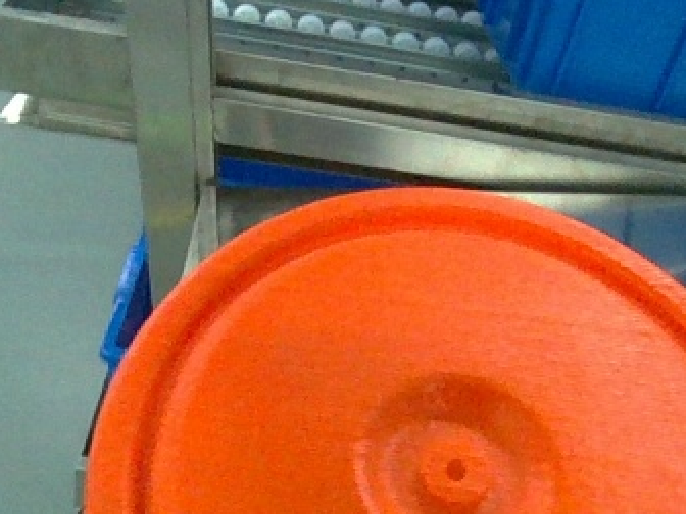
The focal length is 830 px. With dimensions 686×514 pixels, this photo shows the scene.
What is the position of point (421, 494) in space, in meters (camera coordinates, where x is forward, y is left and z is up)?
(0.069, -0.006, -0.020)

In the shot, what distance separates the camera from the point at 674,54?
773mm

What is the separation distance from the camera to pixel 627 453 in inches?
2.71

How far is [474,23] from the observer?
1067mm

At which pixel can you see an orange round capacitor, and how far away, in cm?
(456,480), 6.9 cm

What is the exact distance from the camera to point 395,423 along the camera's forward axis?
0.07 metres

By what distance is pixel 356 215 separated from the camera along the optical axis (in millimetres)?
71

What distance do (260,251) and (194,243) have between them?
566 millimetres

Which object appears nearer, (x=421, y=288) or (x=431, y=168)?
(x=421, y=288)

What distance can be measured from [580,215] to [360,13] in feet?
1.54

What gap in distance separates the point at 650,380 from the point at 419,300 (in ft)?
0.07

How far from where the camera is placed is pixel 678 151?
77.0 cm

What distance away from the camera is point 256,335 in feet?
0.23

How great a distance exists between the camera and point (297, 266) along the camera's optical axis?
0.230 ft

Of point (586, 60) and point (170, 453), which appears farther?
point (586, 60)

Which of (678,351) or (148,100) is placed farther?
(148,100)

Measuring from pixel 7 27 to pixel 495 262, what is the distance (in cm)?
69.9

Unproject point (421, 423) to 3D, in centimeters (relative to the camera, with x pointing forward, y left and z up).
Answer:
(7.0, -0.7, -1.4)
